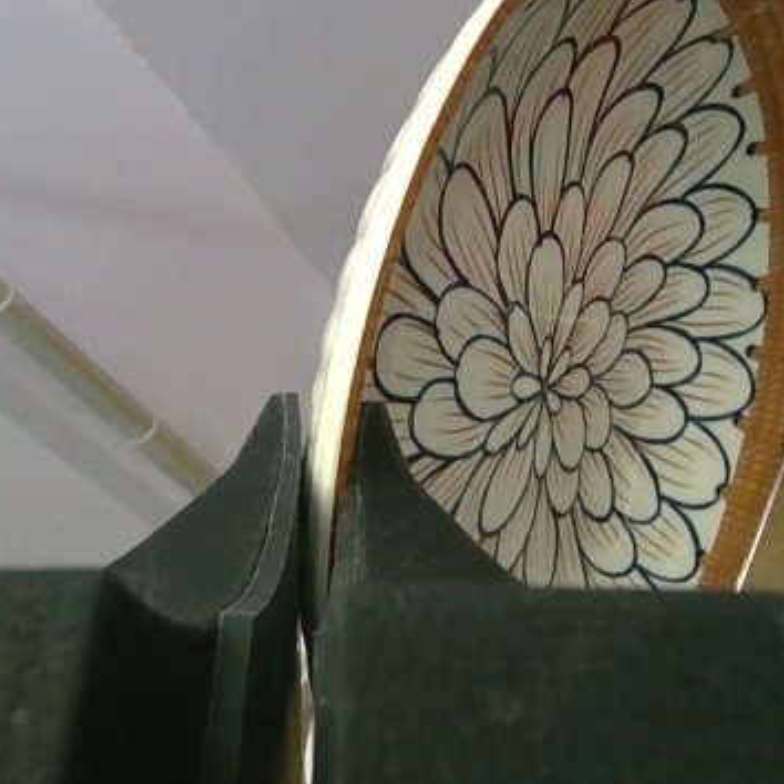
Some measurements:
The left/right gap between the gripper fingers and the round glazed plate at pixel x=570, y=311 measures 5.4 cm right.
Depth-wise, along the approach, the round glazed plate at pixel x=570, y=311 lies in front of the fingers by 5.2 cm.
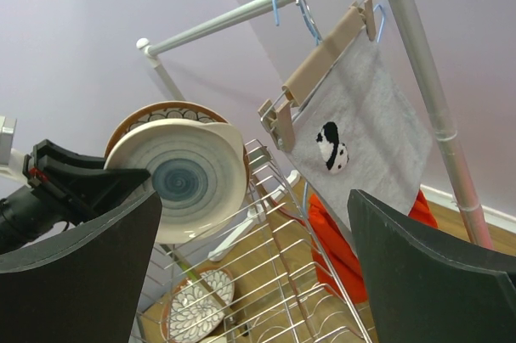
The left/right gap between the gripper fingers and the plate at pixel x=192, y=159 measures 9.0 cm left.
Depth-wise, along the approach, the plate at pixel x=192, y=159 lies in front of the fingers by 20.3 cm.
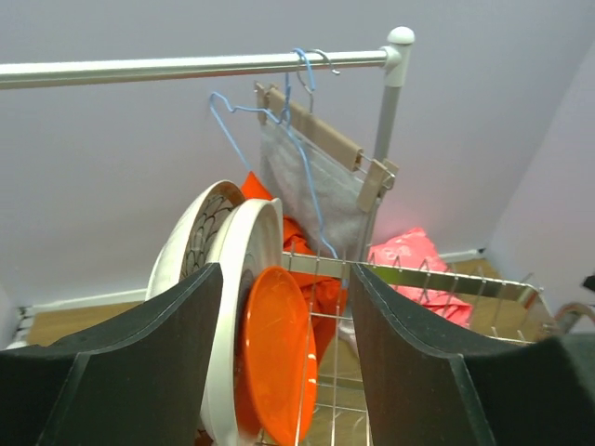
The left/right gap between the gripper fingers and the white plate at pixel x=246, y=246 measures 2.6 cm left.
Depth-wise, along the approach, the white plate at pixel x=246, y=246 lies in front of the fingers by 5.0 cm.
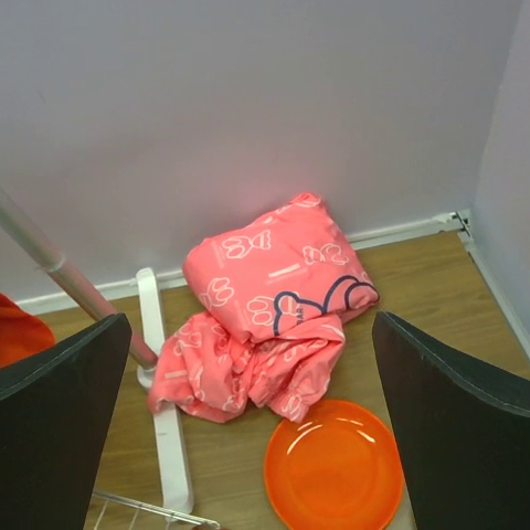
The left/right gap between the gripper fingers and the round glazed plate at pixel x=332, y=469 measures 8.1 cm right.
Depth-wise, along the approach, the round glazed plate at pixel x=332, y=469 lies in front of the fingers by 5.5 cm.
